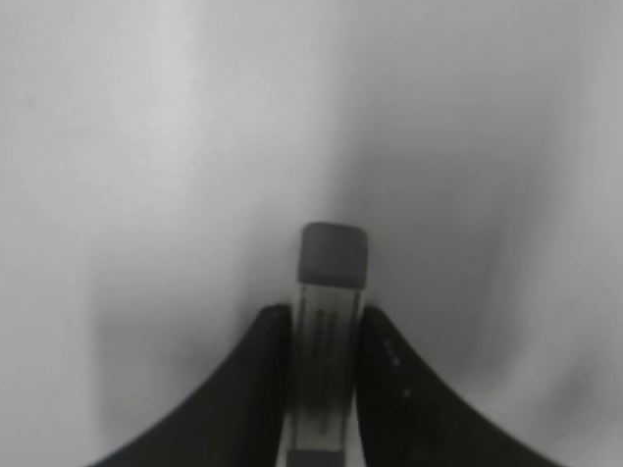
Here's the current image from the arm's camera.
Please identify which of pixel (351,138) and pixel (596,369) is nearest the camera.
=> Pixel (351,138)
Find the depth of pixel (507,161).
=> 10.8 centimeters
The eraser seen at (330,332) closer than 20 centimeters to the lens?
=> Yes
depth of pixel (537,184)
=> 11.0 centimeters
